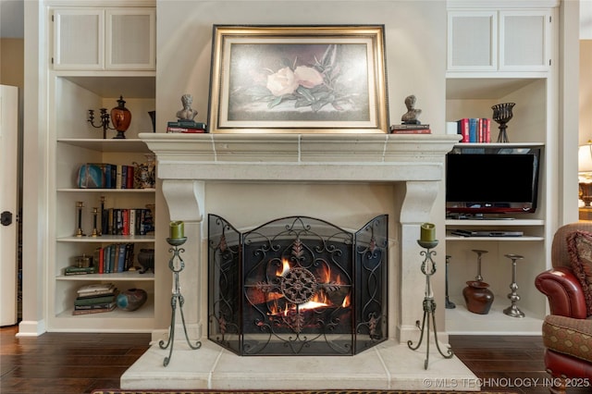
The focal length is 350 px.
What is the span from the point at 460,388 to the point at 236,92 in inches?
83.7

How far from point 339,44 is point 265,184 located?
104cm

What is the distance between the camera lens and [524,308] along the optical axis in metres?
2.86

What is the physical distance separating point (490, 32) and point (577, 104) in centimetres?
84

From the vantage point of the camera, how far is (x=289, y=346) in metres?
2.12

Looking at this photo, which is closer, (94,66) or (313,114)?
(313,114)

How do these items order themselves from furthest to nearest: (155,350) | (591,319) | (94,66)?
(94,66), (155,350), (591,319)

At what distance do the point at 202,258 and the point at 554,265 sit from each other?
7.21 ft

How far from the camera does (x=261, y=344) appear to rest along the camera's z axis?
2143 millimetres

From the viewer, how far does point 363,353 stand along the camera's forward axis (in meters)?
2.06

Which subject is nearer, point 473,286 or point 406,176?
point 406,176

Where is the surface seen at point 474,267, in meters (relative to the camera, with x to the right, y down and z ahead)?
(1.62, 0.64, 3.15)

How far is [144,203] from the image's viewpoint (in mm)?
3178

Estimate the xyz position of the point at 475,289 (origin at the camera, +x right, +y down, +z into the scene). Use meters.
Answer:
(1.43, 0.73, 2.76)

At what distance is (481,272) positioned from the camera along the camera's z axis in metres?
3.13

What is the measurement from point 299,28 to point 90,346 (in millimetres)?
2608

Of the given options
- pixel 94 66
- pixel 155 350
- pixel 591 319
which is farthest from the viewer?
pixel 94 66

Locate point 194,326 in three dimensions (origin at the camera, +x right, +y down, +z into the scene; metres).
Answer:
(-0.65, 0.83, 2.22)

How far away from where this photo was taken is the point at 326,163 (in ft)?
6.84

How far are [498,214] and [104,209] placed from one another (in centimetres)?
334

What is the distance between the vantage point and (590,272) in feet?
5.98

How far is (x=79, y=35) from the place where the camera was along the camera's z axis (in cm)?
262
